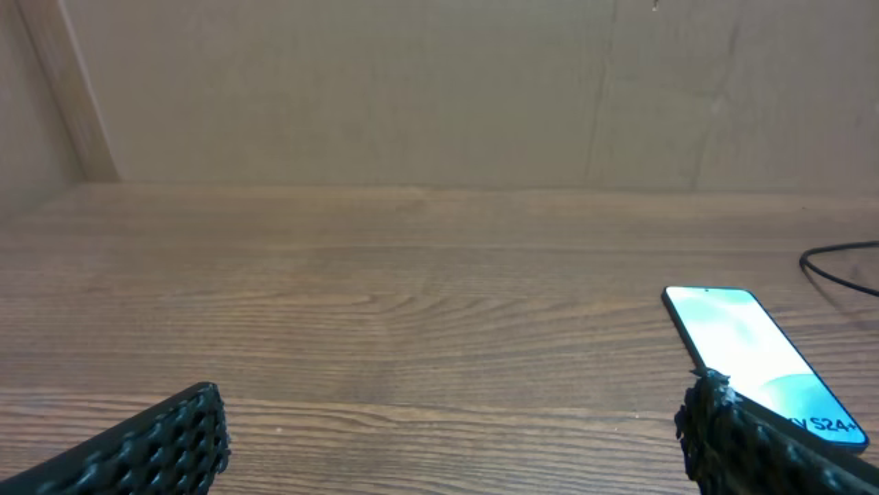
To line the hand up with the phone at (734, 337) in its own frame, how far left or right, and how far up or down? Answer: 22.7 cm to the right, 14.1 cm down
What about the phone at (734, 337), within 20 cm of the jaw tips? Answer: No
